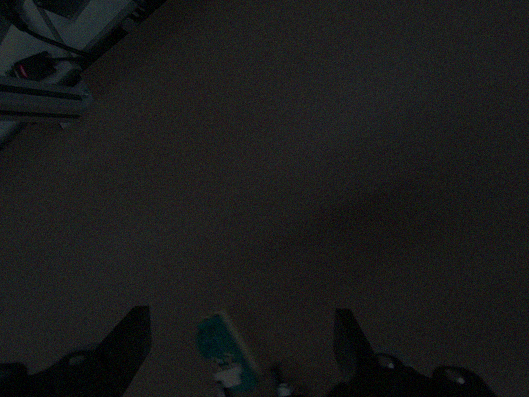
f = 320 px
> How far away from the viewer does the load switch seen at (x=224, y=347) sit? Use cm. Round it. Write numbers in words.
Forty-four centimetres
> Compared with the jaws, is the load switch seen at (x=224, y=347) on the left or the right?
Left
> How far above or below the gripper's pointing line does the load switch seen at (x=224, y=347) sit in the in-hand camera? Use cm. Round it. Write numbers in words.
Down: eighteen centimetres
